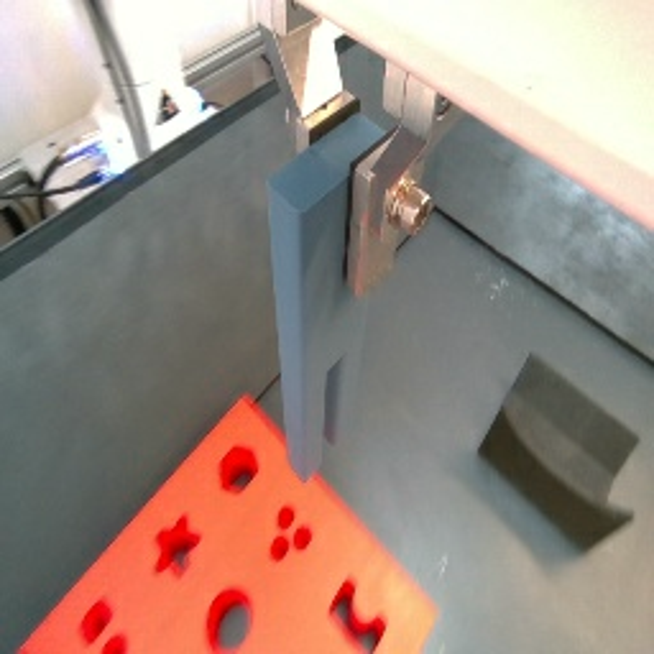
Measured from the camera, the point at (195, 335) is 0.417m away.
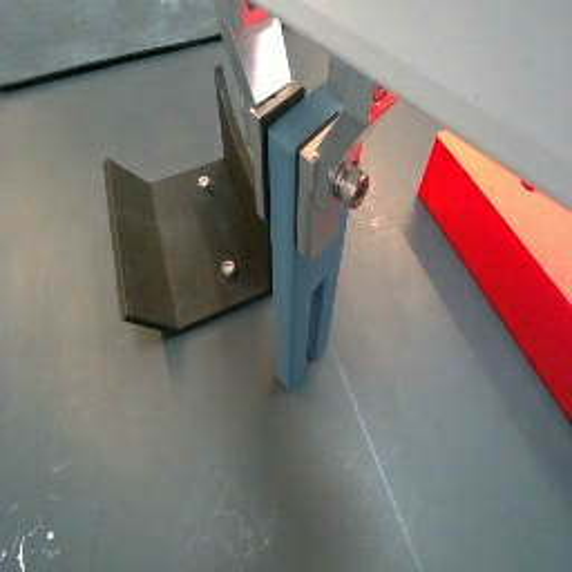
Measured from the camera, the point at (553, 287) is 0.216m away.
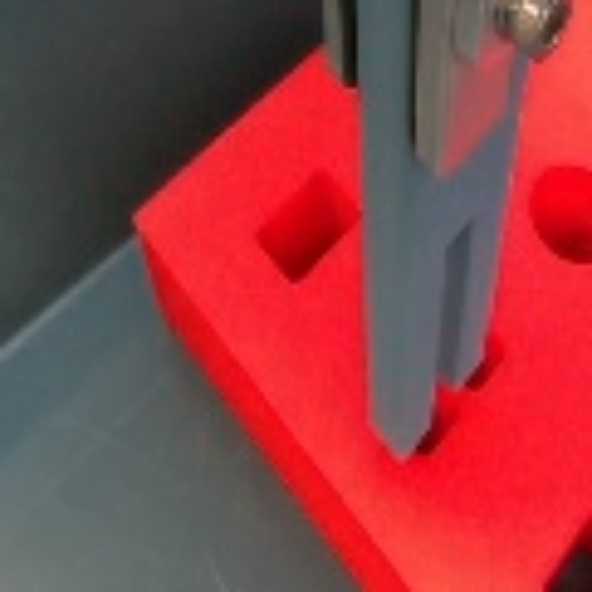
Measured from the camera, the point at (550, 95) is 0.305m away.
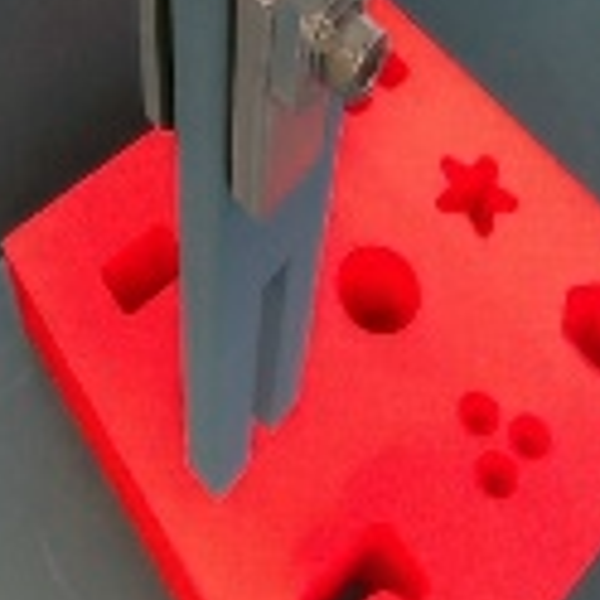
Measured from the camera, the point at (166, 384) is 0.302m away.
